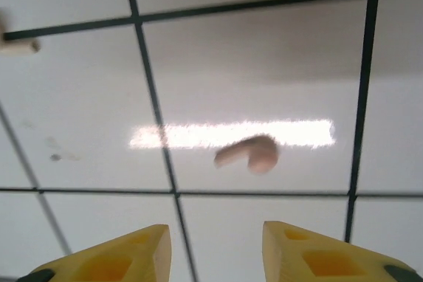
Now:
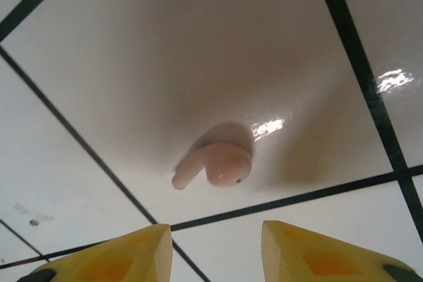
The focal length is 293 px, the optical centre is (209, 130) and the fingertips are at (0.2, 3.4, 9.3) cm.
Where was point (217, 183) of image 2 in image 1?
[252, 170]
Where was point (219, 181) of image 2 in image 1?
[254, 169]
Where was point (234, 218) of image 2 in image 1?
[235, 199]
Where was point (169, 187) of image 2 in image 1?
[208, 164]
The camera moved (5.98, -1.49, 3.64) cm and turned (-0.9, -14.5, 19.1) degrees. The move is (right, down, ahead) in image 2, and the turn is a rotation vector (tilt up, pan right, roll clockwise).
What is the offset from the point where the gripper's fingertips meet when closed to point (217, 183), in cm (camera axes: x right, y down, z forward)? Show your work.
In image 1: (252, 170)
Lens distortion: small
Corrected for the turn = (252, 170) rotated by (0.9, 14.5, -19.1) degrees = (342, 138)
Shift in x = 342 - 217 = 125 px
Pixels from centre = 342 - 209 = 133 px
Depth = (focal length * move right - pixels from centre * move ahead) / shift = (293 * 5.98 - 133 * 3.64) / 125 = (1752.14 - 484.12) / 125 = 1268.02 / 125 = 10.1 cm
Right of the camera = (x - centre x) * depth / focal length = (217 - 209) * 10.1 / 293 = 0.3 cm
Down from the camera = (y - centre y) * depth / focal length = (183 - 130) * 10.1 / 293 = 1.8 cm
Offset = (right, down, depth) - fingertips = (0.3, 1.8, 10.1) - (0.2, 3.4, 9.3) = (0.1, -1.6, 0.8) cm
Between the fingers? no
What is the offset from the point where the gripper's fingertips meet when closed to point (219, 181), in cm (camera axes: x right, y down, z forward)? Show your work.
In image 1: (254, 169)
Lens distortion: small
Corrected for the turn = (254, 169) rotated by (0.9, 14.5, -19.1) degrees = (344, 136)
Shift in x = 344 - 219 = 125 px
Pixels from centre = 344 - 209 = 135 px
Depth = (focal length * move right - pixels from centre * move ahead) / shift = (293 * 5.98 - 135 * 3.64) / 125 = (1752.14 - 491.4) / 125 = 1260.74 / 125 = 10.1 cm
Right of the camera = (x - centre x) * depth / focal length = (219 - 209) * 10.1 / 293 = 0.3 cm
Down from the camera = (y - centre y) * depth / focal length = (181 - 130) * 10.1 / 293 = 1.8 cm
Offset = (right, down, depth) - fingertips = (0.3, 1.8, 10.1) - (0.2, 3.4, 9.3) = (0.1, -1.6, 0.8) cm
Between the fingers? maybe
